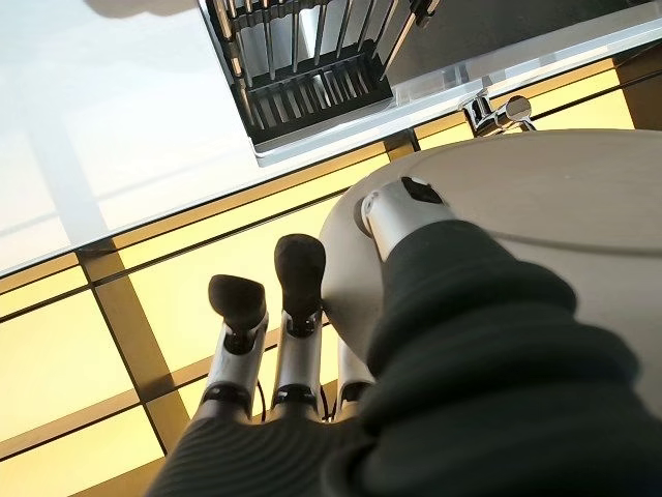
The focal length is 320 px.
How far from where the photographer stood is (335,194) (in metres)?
0.592

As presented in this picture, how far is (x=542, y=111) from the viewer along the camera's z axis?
64.0 cm

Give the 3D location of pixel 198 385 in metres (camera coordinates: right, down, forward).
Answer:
(-0.232, 0.244, 0.583)

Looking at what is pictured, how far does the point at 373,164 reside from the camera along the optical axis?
0.590 meters

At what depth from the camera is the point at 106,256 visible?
52.9 centimetres

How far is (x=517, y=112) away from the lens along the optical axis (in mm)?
449

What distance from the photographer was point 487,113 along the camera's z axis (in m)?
0.482

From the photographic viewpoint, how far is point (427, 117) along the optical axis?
50.0 cm

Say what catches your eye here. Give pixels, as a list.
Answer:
- plate (537,197)

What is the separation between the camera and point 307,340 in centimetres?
12.6

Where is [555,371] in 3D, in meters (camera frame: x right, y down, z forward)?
(0.034, 0.017, 0.046)
